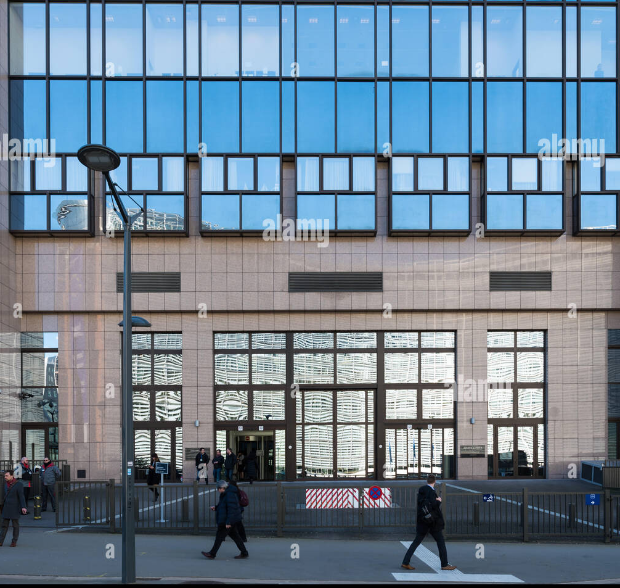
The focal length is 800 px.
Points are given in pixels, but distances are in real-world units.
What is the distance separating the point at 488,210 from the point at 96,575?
2471cm

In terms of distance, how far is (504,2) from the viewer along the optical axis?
112 feet

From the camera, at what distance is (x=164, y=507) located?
20.1m

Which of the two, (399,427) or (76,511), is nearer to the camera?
(76,511)

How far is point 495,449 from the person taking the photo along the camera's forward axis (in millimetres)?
35091

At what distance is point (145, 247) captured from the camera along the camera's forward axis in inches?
1342

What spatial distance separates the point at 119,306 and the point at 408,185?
1340 cm

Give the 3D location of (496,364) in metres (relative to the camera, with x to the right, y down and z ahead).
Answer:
(8.16, 3.09, 35.31)

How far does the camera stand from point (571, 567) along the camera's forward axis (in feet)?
49.8

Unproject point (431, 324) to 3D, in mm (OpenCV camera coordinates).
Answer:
(5276, 1307, 35030)

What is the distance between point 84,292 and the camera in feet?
111

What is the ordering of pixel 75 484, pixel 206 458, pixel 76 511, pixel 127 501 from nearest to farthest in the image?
pixel 127 501 → pixel 76 511 → pixel 75 484 → pixel 206 458

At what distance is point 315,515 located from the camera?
20.1 metres

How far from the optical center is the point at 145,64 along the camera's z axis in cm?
3359

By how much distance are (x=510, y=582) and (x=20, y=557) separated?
30.7 feet

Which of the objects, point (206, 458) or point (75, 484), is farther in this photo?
point (206, 458)

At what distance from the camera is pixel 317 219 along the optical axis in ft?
111

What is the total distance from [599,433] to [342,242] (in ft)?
45.3

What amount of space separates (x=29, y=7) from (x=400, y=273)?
19413mm

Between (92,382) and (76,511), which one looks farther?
(92,382)

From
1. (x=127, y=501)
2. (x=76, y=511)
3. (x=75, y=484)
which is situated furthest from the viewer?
(x=75, y=484)

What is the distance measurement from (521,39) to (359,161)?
8.79m

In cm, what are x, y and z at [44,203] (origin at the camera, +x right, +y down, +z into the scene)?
(-1105, -374, 3290)
